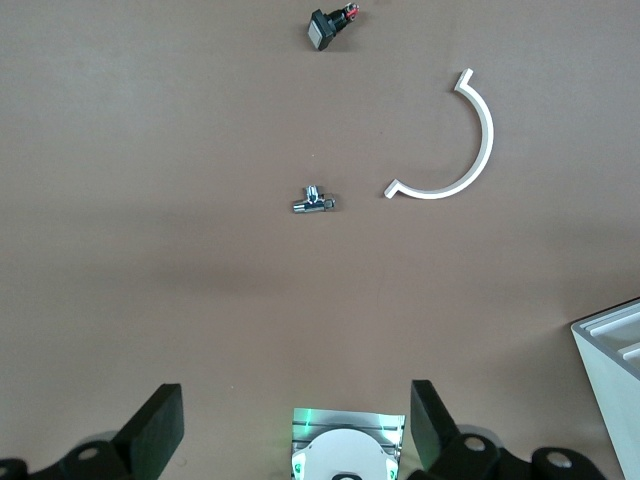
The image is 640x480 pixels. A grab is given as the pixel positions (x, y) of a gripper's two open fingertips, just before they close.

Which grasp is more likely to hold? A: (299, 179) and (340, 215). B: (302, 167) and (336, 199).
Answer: A

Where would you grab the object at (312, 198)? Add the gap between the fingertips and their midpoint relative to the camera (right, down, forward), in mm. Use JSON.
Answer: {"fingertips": [[299, 182], [329, 217]], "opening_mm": 65, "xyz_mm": [-13, -64, 560]}

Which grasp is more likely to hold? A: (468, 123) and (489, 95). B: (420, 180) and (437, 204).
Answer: A

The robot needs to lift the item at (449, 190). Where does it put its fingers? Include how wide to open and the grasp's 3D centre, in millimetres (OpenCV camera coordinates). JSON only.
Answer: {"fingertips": [[465, 162], [483, 174]], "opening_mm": 31, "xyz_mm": [211, -106, 538]}

